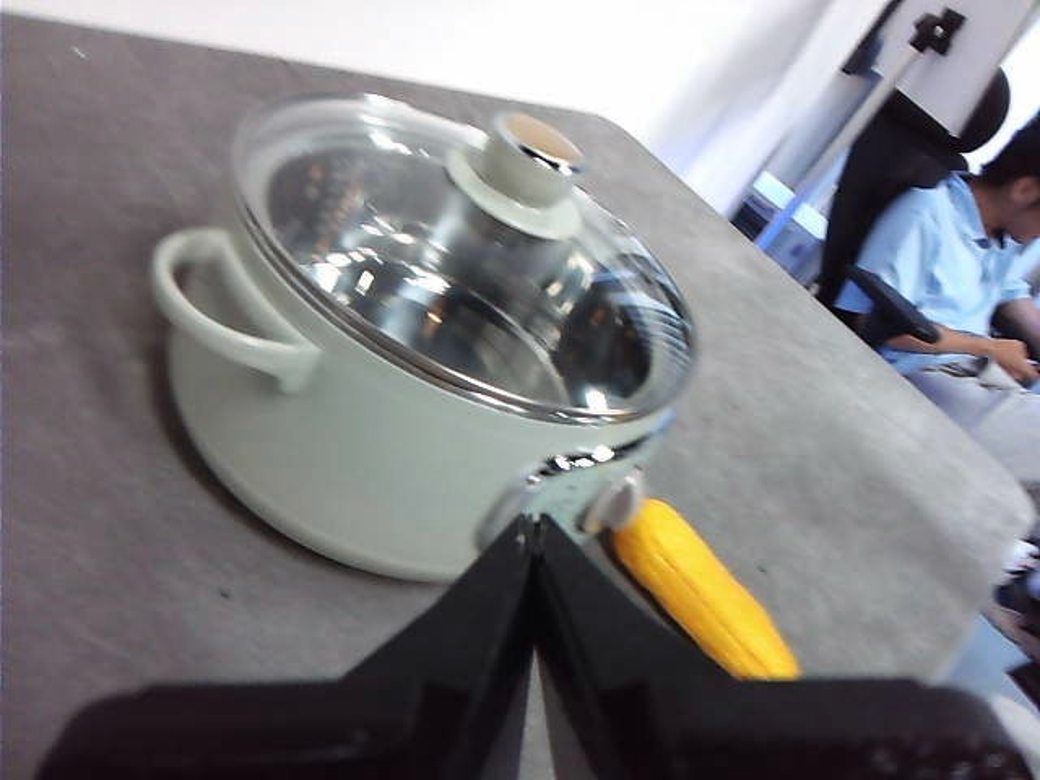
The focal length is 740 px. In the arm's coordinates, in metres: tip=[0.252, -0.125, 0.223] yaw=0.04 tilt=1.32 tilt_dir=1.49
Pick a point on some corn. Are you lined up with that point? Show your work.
Corn: pixel (704, 590)
Going straight down, the gripper lands: below the picture
Gap right in the picture ≈ 0.189 m
Gap up in the picture ≈ 0.191 m
Picture right, in the arm's axes = (cos(yaw), sin(yaw)) = (cos(0.04), sin(0.04)) = (0.999, 0.040)
Picture up, in the arm's axes = (-sin(yaw), cos(yaw)) = (-0.040, 0.999)
Move = gap right × picture right + gap up × picture up = 0.189 × (0.999, 0.040) + 0.191 × (-0.040, 0.999) = (0.181, 0.198) m
Goal = tip + move = (0.252, -0.125) + (0.181, 0.198) = (0.433, 0.073) m
Length of the move = √(0.181² + 0.198²) = 0.268 m
Lined up (within 0.02 m)? 0.268 ≥ 0.02, so no
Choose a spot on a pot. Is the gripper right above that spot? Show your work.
Pot: pixel (359, 407)
Going straight down, the gripper lands: below the picture
Gap right in the picture ≈ -0.030 m
Gap up in the picture ≈ 0.140 m
Picture right, in the arm's axes = (cos(yaw), sin(yaw)) = (cos(0.04), sin(0.04)) = (0.999, 0.040)
Picture up, in the arm's axes = (-sin(yaw), cos(yaw)) = (-0.040, 0.999)
Move = gap right × picture right + gap up × picture up = -0.030 × (0.999, 0.040) + 0.140 × (-0.040, 0.999) = (-0.036, 0.139) m
Goal = tip + move = (0.252, -0.125) + (-0.036, 0.139) = (0.216, 0.014) m
Length of the move = √((-0.036)² + 0.139²) = 0.144 m
Lined up (within 0.02 m)? 0.144 ≥ 0.02, so no
